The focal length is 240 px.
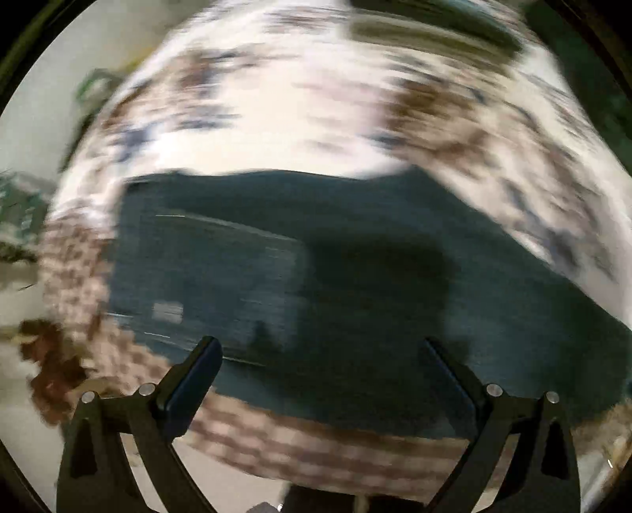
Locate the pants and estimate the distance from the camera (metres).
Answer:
(356,284), 0.174 metres

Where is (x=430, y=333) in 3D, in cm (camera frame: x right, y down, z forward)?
(8.6, 5.1, 16.3)

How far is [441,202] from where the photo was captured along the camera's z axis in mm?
180

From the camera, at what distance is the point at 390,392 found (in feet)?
0.518

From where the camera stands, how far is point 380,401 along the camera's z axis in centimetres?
15.7

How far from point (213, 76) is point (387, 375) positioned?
45.4 centimetres

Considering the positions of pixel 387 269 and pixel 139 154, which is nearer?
pixel 387 269

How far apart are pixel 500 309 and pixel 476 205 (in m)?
0.100

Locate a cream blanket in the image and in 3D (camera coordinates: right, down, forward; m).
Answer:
[316, 103], at (-0.001, -0.185, 0.227)

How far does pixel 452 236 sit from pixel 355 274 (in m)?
0.088

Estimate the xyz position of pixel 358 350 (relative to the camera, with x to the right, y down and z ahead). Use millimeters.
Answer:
(30, 62, 166)

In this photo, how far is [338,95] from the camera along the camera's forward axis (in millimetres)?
227

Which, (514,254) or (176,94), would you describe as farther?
(176,94)

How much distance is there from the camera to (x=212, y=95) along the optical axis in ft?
0.827

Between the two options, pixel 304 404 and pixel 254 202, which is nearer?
pixel 304 404

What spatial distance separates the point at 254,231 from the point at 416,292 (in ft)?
0.438

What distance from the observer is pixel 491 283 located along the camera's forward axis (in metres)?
0.162

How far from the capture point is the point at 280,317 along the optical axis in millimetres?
172

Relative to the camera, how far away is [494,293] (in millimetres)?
160
